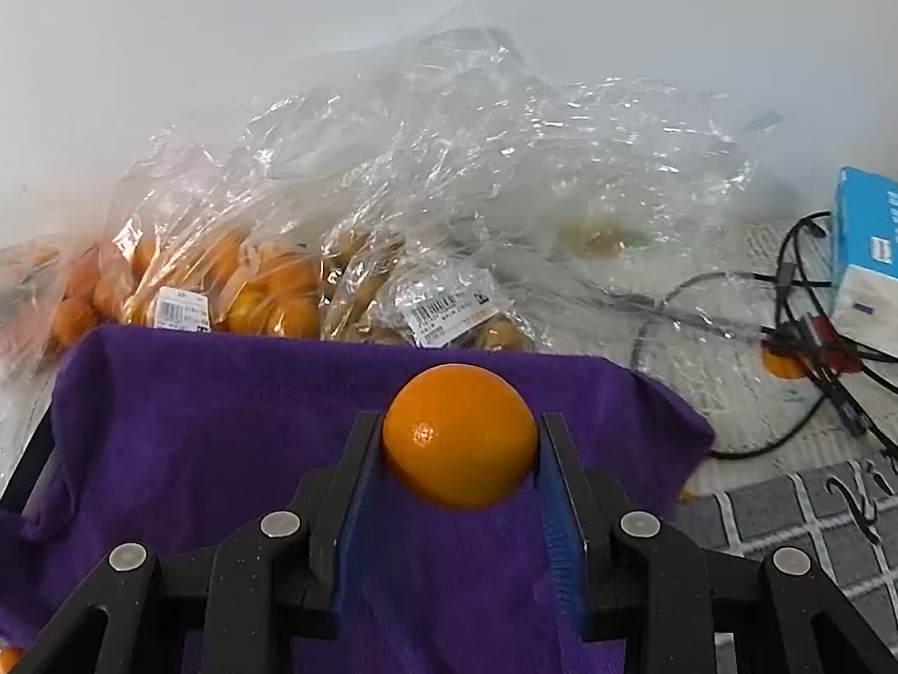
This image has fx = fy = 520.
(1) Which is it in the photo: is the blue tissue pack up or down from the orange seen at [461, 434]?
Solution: Up.
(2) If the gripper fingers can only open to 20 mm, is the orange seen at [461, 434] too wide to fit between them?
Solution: Yes.
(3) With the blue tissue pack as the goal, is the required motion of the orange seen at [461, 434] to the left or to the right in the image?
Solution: Right.
